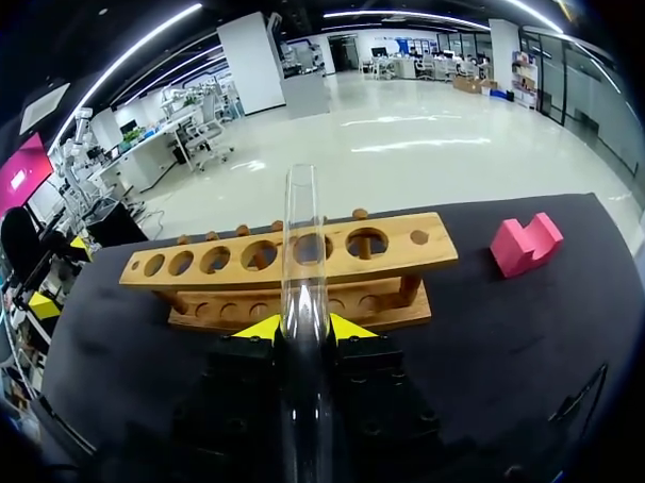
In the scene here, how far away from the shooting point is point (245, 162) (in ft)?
7.949

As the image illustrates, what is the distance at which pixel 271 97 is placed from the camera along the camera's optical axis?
4000mm

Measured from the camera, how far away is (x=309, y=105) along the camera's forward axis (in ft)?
10.285

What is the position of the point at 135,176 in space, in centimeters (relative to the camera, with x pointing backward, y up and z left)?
(-249.9, 100.7, 290.1)

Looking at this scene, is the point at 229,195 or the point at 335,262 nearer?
the point at 335,262

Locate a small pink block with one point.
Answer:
(526,244)

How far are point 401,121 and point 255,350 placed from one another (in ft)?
10.547

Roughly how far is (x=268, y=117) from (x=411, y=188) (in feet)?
11.268

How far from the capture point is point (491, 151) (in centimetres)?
184.7

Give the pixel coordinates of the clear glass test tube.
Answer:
(300, 232)

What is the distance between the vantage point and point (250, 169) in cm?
225.0

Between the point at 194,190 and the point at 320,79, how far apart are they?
2503 millimetres

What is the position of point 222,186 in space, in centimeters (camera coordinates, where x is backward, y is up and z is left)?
(-210.2, 56.1, 101.7)

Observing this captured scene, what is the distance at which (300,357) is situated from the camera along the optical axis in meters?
0.086

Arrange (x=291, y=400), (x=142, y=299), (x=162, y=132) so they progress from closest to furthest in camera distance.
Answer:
(x=291, y=400), (x=142, y=299), (x=162, y=132)

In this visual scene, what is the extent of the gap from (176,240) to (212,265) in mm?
207

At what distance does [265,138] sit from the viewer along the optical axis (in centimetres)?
288.1

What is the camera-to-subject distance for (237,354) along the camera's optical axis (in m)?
0.068

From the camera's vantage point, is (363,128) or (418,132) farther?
(363,128)
